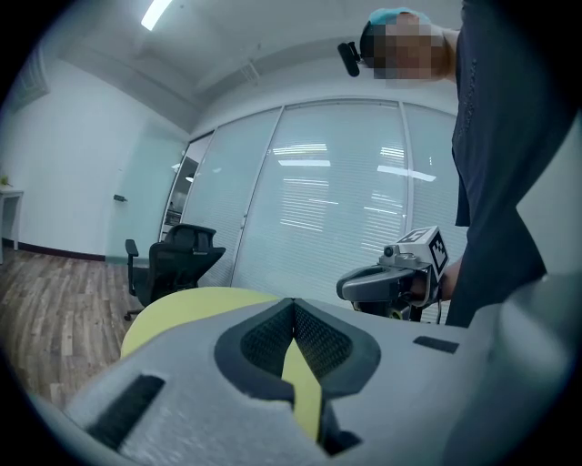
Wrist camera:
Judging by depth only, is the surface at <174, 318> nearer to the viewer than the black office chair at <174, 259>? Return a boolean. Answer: True
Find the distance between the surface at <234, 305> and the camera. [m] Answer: 0.574 metres
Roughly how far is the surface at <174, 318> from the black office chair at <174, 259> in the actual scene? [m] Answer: 0.429 metres
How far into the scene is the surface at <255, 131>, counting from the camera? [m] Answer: 1.232 metres
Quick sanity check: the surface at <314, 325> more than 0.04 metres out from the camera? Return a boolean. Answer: True
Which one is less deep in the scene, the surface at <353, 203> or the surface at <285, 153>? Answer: The surface at <353, 203>
